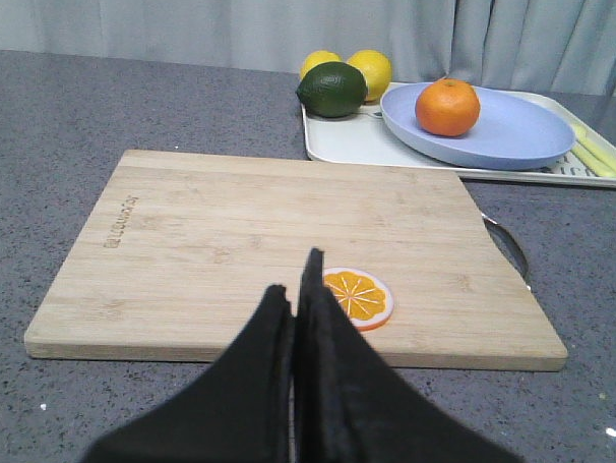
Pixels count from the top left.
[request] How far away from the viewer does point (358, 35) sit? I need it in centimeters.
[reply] 75cm
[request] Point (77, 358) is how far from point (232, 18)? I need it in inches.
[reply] 23in
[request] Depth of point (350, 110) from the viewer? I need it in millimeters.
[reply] 619mm
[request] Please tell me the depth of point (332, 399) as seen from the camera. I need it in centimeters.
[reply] 7cm
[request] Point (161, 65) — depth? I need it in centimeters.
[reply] 75cm
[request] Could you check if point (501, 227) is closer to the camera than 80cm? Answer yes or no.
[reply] yes
